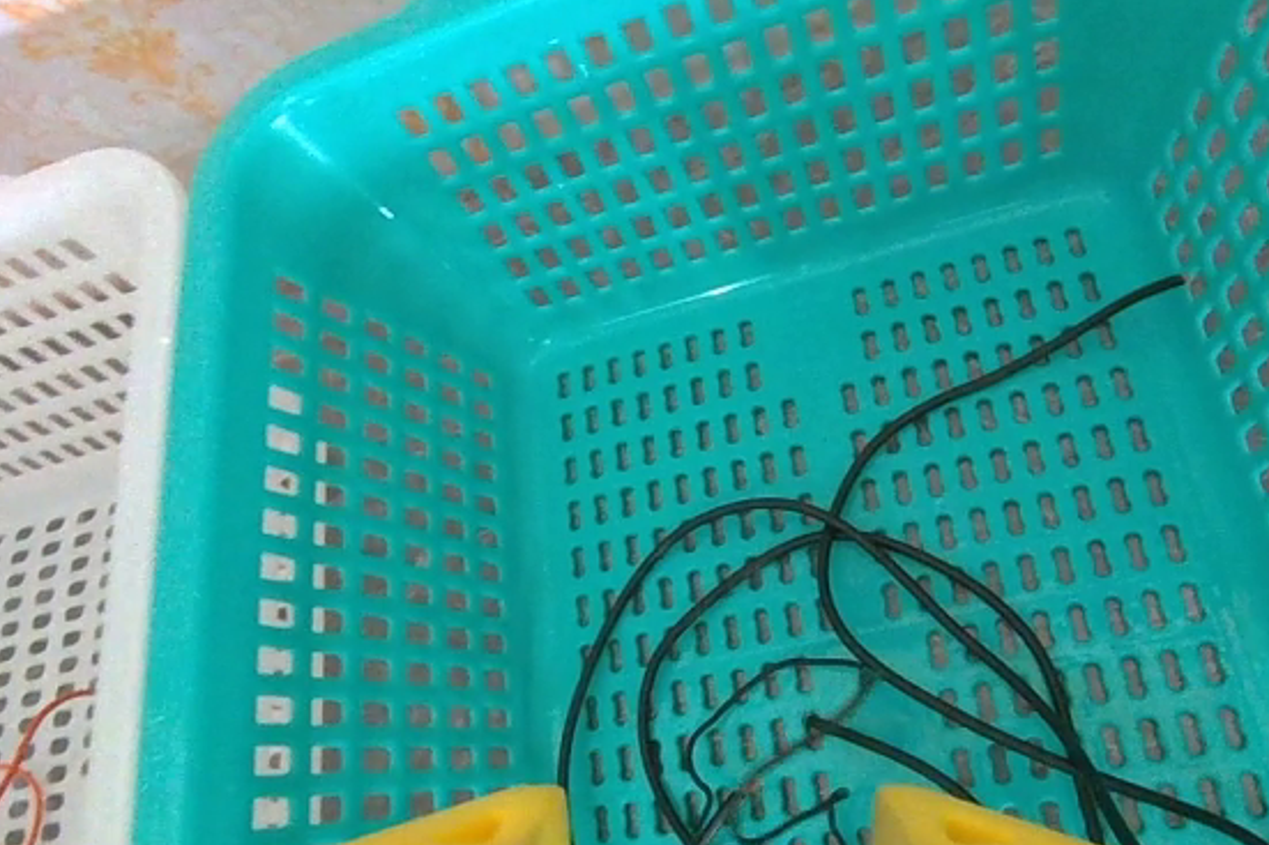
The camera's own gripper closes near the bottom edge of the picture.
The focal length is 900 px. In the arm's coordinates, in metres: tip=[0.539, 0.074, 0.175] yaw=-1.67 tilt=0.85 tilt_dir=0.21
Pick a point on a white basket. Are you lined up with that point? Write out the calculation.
White basket: pixel (77, 242)
Spot straight below the gripper: (913, 818)
Offset right in the picture ≈ -0.208 m
Offset up in the picture ≈ 0.152 m
Picture right, in the arm's axes = (cos(yaw), sin(yaw)) = (cos(-1.67), sin(-1.67)) = (-0.099, -0.995)
Picture up, in the arm's axes = (-sin(yaw), cos(yaw)) = (0.995, -0.099)
Move = offset right × picture right + offset up × picture up = -0.208 × (-0.099, -0.995) + 0.152 × (0.995, -0.099) = (0.172, 0.192) m
New position = tip + move = (0.539, 0.074) + (0.172, 0.192) = (0.711, 0.266) m
Distance to move = √(0.172² + 0.192²) = 0.258 m
Lined up (within 0.02 m)? 0.258 ≥ 0.02, so no
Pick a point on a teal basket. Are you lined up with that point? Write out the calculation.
Teal basket: pixel (574, 261)
Spot straight below the gripper: (913, 818)
Offset right in the picture ≈ -0.086 m
Offset up in the picture ≈ 0.160 m
Picture right, in the arm's axes = (cos(yaw), sin(yaw)) = (cos(-1.67), sin(-1.67)) = (-0.099, -0.995)
Picture up, in the arm's axes = (-sin(yaw), cos(yaw)) = (0.995, -0.099)
Move = offset right × picture right + offset up × picture up = -0.086 × (-0.099, -0.995) + 0.160 × (0.995, -0.099) = (0.168, 0.070) m
New position = tip + move = (0.539, 0.074) + (0.168, 0.070) = (0.707, 0.144) m
Distance to move = √(0.168² + 0.070²) = 0.182 m
Lined up (within 0.02 m)? 0.182 ≥ 0.02, so no
